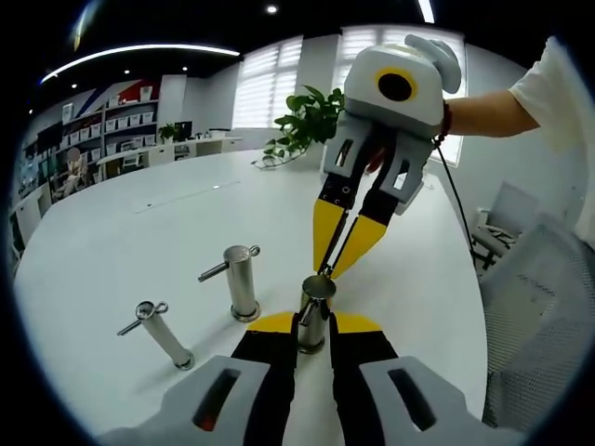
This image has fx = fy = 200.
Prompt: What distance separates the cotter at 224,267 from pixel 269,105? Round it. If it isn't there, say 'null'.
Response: 3.7 metres.

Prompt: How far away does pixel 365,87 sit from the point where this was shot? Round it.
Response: 0.1 metres.

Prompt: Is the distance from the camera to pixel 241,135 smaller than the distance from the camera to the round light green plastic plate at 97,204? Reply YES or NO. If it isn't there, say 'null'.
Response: null

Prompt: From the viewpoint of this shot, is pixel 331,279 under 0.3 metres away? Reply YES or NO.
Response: YES.

